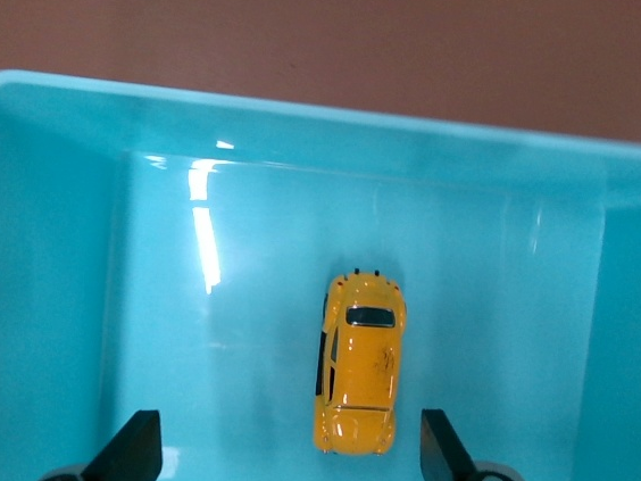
What distance is the spot at (x=110, y=122) from the camera at? 19.5 cm
Give the 3D distance separating the spot at (x=527, y=3) and the car at (x=359, y=363). 22.3 cm
Measure how far the spot at (x=346, y=69) and the spot at (x=191, y=438) are from each other. 22.7 cm
camera to the car at (x=359, y=363) distance pls 21.3 cm
